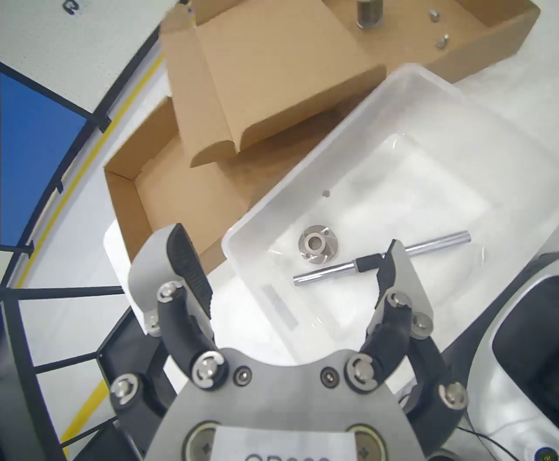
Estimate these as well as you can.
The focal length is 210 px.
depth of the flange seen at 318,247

294 mm, roughly.

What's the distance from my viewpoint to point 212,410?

The camera is 53 mm from point 212,410.

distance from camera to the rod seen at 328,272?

About 290 mm.

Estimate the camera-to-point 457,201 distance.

The depth is 250 mm.

